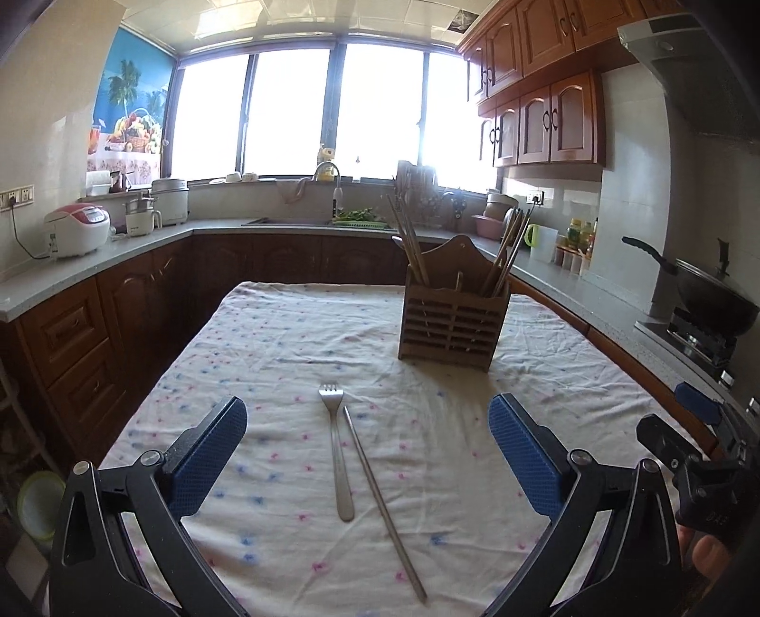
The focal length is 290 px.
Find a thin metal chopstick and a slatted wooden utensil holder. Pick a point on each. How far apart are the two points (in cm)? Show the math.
Thin metal chopstick: at (365, 463), depth ~ 24.4 cm
Slatted wooden utensil holder: at (450, 326), depth ~ 39.5 cm
Difference in the image plane ~ 16.7 cm
Depth difference = 39.5 - 24.4 = 15.1 cm
Straight-line distance = sqrt(difference in the image plane**2 + depth difference**2) = sqrt(16.7**2 + 15.1**2) = 22.5 cm
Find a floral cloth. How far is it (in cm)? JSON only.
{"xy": [267, 528], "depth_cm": 17.0}
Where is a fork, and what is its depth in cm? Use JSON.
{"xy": [331, 395], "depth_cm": 31.7}
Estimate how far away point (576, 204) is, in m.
1.15
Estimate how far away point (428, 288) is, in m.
0.38
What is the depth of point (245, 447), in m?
0.24
